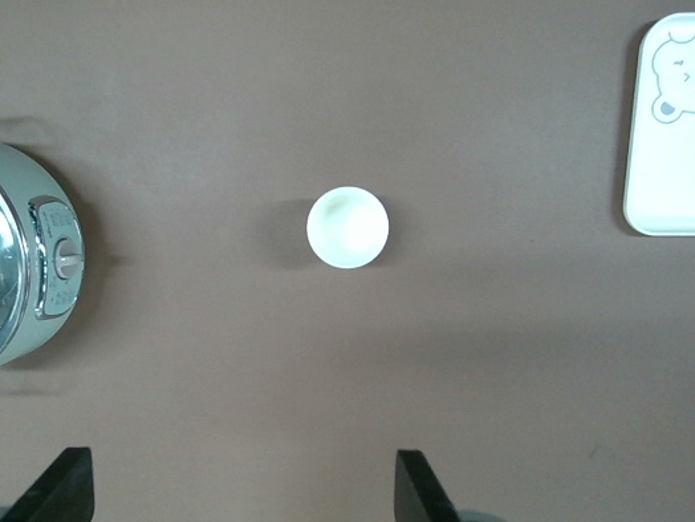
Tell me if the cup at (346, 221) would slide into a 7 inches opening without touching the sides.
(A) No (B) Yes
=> (B) Yes
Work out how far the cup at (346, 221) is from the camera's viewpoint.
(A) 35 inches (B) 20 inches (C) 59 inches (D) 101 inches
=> (B) 20 inches
